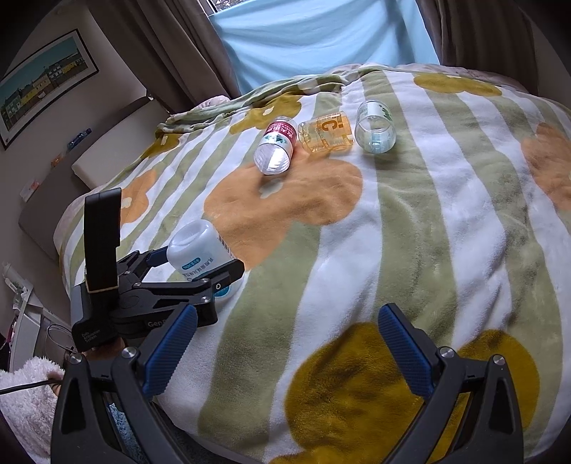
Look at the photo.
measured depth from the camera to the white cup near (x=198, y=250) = 0.193m
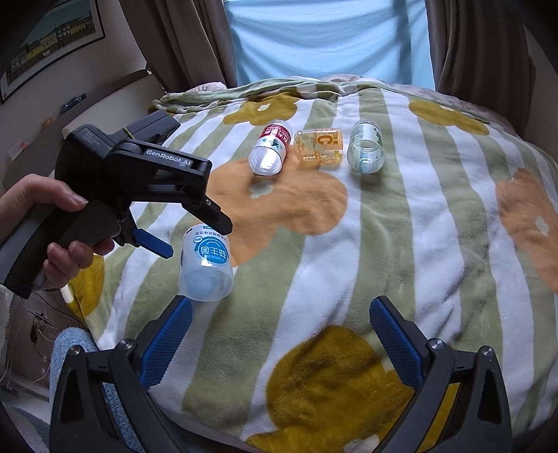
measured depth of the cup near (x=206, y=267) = 0.203m
